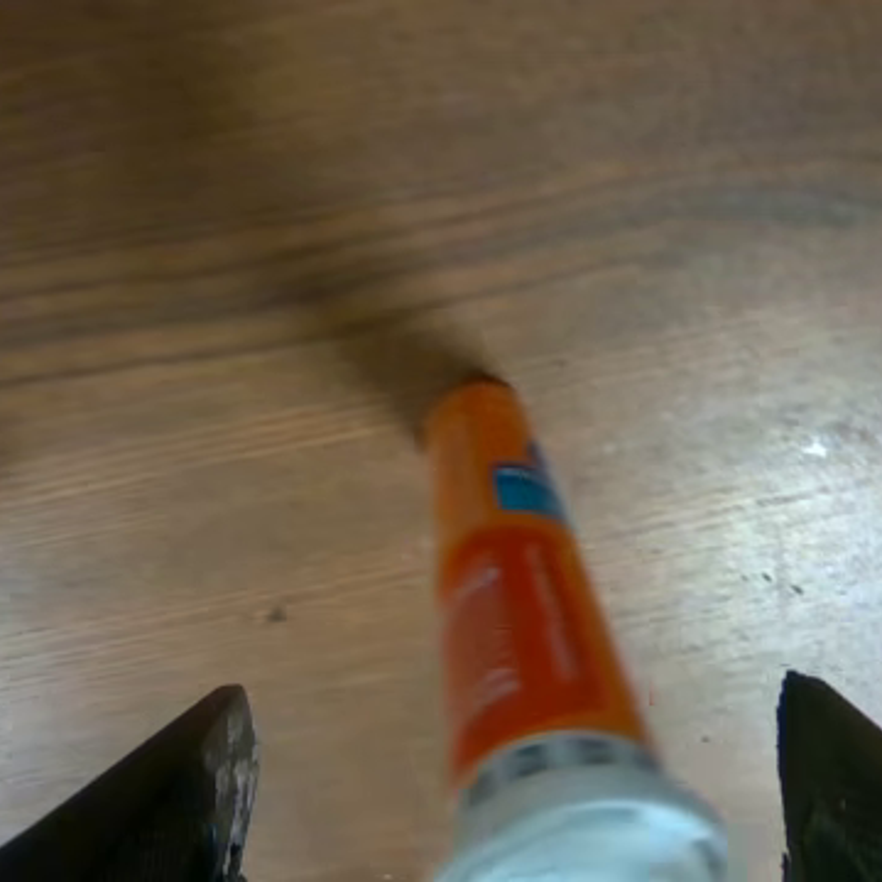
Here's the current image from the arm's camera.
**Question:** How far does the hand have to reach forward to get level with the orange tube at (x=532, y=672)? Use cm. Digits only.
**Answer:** 0.6

